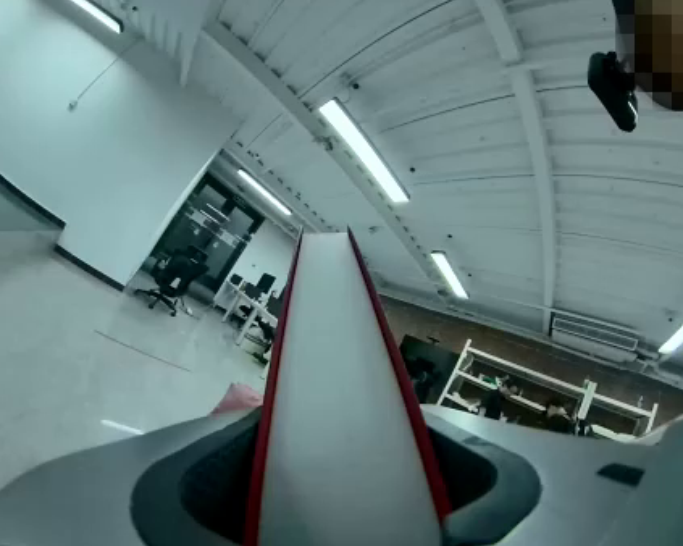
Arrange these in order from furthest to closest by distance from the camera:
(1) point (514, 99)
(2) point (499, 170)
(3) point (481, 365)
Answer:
(3) point (481, 365) > (2) point (499, 170) > (1) point (514, 99)

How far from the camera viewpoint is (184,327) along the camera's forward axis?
9.494ft

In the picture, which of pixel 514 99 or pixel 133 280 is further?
pixel 133 280

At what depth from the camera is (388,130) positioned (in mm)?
2181

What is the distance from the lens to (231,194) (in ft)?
17.176

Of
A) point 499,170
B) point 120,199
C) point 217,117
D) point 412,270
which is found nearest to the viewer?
point 499,170

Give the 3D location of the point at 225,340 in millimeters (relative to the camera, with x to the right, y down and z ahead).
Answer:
(-1832, 1044, 3515)

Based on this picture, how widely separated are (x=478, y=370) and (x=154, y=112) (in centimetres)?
624.5

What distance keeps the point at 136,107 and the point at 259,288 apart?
3.385m

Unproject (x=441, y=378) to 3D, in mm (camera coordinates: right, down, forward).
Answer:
(1705, 1770, 3736)

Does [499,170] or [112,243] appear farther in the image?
[112,243]

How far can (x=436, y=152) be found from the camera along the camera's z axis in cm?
211.7

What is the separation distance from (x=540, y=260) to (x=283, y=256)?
515.2 cm

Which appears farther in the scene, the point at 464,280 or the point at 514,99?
the point at 464,280

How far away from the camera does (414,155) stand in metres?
2.305

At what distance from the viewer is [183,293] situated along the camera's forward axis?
2934mm

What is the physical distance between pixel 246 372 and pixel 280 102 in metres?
3.101

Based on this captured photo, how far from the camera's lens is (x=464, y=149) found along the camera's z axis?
1917mm

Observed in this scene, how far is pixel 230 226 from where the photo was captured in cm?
534.6

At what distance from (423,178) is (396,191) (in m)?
0.491

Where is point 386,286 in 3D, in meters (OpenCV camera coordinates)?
(1.113, 0.332, 5.925)

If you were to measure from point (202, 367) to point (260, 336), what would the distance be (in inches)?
73.95

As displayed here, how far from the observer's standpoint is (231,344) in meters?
3.478
